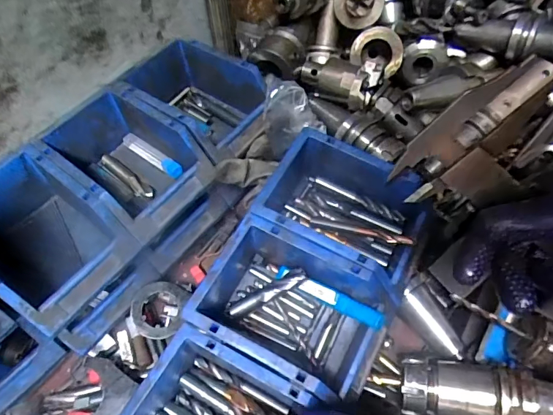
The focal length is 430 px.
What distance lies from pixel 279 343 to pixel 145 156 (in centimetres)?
25.6

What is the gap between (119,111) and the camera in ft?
1.564

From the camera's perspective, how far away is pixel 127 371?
423 millimetres

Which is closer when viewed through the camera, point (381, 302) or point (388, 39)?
point (381, 302)

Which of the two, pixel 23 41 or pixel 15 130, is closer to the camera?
pixel 23 41

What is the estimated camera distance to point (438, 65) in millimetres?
526

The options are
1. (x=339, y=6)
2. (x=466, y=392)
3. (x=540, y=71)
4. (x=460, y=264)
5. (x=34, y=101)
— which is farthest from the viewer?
(x=339, y=6)

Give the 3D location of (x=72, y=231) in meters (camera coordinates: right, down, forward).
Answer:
(-0.211, 0.025, 0.449)

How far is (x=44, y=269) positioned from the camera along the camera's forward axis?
42.6cm

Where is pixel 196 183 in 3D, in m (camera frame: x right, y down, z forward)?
(-0.079, -0.024, 0.429)

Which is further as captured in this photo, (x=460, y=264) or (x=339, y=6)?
(x=339, y=6)

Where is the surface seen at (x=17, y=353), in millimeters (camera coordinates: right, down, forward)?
(-249, 141, 416)

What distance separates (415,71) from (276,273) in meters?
0.312

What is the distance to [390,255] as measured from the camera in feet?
1.400

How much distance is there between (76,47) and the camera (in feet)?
1.375

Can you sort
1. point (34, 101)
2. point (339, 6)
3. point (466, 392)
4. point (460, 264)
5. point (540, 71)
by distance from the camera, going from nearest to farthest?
point (460, 264), point (466, 392), point (34, 101), point (540, 71), point (339, 6)

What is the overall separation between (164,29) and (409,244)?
1.154 ft

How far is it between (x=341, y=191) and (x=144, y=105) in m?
0.219

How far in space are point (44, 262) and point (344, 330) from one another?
11.82 inches

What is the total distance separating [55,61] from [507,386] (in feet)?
1.620

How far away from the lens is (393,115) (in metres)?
0.514

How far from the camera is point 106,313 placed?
42.6 cm

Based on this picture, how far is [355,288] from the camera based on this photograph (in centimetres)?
37.9
